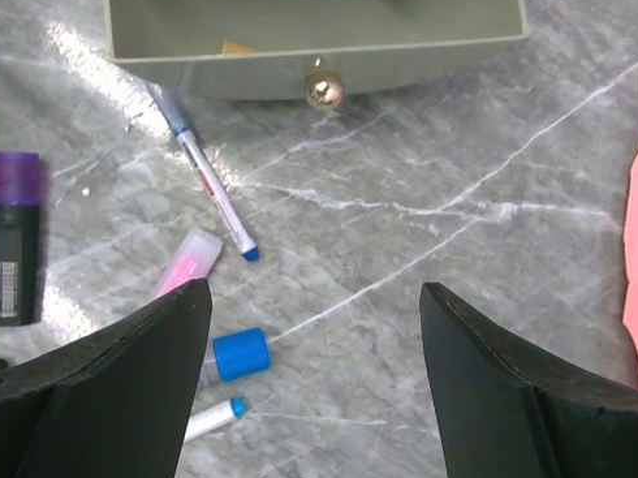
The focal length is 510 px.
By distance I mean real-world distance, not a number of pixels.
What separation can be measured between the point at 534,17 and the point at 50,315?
1.296 ft

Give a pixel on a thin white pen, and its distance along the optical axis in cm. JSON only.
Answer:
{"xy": [206, 177], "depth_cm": 32.7}

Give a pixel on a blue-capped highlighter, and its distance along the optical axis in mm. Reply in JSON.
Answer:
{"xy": [240, 353], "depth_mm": 309}

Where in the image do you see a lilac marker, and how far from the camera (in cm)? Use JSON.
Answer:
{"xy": [186, 267], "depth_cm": 32.0}

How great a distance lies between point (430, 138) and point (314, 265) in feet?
0.40

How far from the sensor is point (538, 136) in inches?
14.49

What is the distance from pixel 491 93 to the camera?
1.199 feet

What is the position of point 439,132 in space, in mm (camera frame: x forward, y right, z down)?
(359, 85, -76)

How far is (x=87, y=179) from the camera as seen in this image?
329mm

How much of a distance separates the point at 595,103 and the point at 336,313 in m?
0.25

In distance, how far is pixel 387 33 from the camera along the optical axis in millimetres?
335

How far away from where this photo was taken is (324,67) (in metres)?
0.27

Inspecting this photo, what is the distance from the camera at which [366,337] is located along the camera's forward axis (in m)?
0.34

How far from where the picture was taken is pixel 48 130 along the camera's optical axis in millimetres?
328

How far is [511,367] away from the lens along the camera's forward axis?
84 millimetres

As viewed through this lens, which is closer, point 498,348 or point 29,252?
point 498,348

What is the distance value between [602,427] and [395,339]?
11.95 inches

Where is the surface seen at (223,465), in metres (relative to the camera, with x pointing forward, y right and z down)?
(0.330, -0.061, 0.145)

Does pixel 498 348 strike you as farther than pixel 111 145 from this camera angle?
No

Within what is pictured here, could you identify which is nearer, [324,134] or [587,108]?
[324,134]
